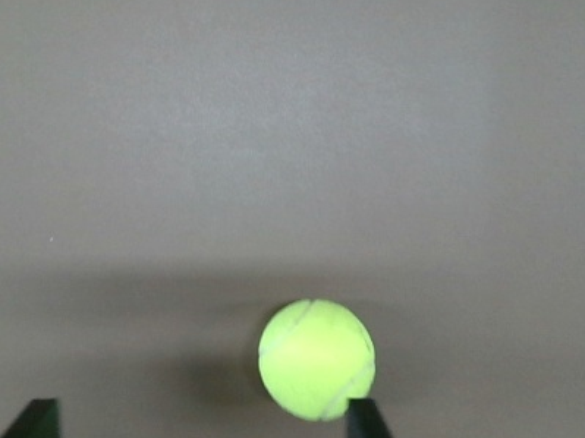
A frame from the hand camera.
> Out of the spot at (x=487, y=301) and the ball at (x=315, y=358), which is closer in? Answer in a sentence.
Comparing the spot at (x=487, y=301) and the ball at (x=315, y=358), the smaller distance from the camera belongs to the ball at (x=315, y=358).
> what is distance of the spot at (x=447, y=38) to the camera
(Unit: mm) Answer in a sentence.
The estimated depth of the spot at (x=447, y=38) from the camera is 328 millimeters.
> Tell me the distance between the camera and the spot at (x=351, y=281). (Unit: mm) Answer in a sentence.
From where the picture was taken, the spot at (x=351, y=281) is about 337 millimeters away.
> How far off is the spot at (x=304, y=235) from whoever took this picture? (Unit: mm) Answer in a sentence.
The camera is separated from the spot at (x=304, y=235) by 332 millimeters.
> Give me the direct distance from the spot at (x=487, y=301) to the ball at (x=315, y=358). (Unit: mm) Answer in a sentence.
The estimated distance from the ball at (x=315, y=358) to the spot at (x=487, y=301) is 114 millimeters.
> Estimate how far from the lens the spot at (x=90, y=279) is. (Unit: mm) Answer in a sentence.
The camera is separated from the spot at (x=90, y=279) by 320 millimeters.
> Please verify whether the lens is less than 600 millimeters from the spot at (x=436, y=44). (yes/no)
Yes
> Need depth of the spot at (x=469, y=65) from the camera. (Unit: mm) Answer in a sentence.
The z-distance from the camera to the spot at (x=469, y=65) is 331 millimeters.
